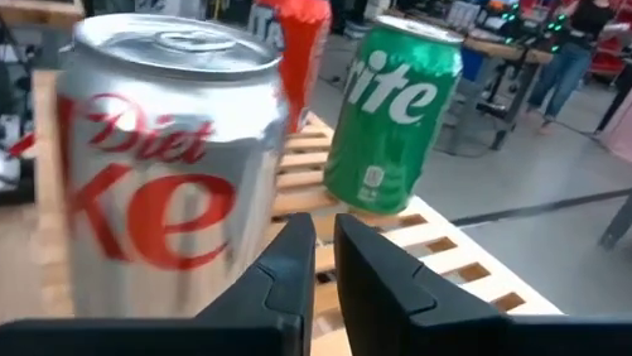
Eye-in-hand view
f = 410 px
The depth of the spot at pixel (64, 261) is 7.5 in.
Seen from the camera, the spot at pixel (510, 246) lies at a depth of 88.0 in.
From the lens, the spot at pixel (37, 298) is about 14.0 in away.
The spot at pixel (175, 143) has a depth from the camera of 3.6 in.
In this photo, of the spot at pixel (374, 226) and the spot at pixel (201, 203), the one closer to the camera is the spot at pixel (201, 203).
